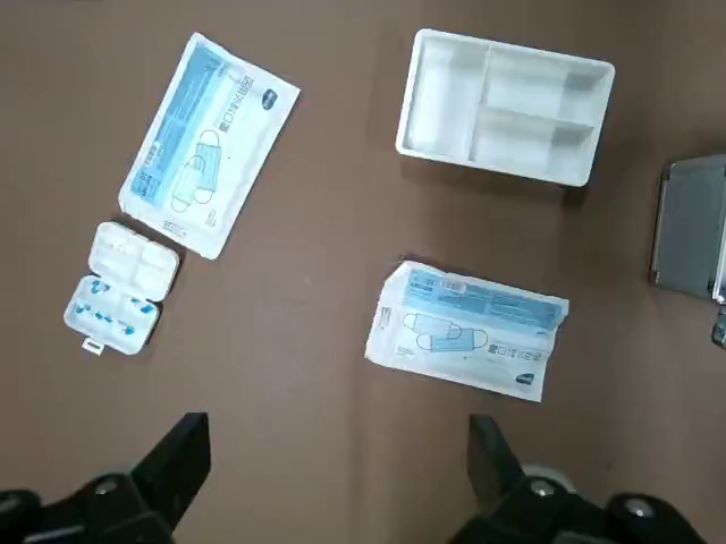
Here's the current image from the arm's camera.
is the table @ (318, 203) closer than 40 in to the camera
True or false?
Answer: true
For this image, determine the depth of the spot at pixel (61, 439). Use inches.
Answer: 24.7 in
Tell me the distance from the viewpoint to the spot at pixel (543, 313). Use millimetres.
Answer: 572 mm
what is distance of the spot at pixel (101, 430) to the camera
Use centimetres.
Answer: 62.3 cm
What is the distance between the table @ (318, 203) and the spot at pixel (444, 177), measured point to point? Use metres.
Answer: 0.165 m
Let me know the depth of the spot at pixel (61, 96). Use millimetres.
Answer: 558 mm
